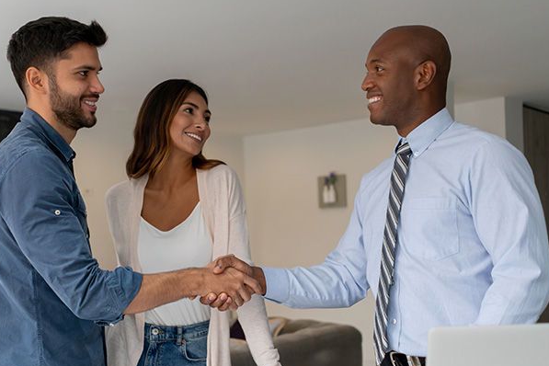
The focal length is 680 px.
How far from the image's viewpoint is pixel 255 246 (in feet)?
26.8

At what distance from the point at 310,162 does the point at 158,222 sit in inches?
226

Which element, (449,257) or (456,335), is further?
(449,257)

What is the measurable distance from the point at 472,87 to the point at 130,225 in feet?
14.0

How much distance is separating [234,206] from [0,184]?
26.5 inches

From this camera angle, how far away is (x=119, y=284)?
1.43m

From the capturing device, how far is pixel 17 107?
588 cm

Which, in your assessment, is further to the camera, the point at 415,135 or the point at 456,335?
the point at 415,135

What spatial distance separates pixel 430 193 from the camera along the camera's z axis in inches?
60.9

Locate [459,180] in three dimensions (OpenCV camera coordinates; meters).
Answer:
(0.40, 0.00, 1.52)

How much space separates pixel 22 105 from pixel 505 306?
5.40 meters

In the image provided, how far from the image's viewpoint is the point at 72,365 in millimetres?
1445

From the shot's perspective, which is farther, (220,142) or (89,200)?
(220,142)

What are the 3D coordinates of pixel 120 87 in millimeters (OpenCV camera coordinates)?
(-1148, -709, 5101)

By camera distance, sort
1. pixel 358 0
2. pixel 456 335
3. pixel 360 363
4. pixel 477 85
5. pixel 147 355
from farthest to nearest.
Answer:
pixel 477 85 → pixel 360 363 → pixel 358 0 → pixel 147 355 → pixel 456 335

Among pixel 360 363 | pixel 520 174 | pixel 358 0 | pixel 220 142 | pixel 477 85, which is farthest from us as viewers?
pixel 220 142

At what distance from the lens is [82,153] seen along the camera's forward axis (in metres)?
6.31

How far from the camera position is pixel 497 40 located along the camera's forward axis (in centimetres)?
407

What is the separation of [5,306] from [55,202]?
26 cm

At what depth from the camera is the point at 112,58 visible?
13.7 feet

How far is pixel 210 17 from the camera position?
3.45 meters

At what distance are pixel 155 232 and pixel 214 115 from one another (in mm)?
4761

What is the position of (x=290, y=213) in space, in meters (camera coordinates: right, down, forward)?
(0.17, 0.35, 7.80)
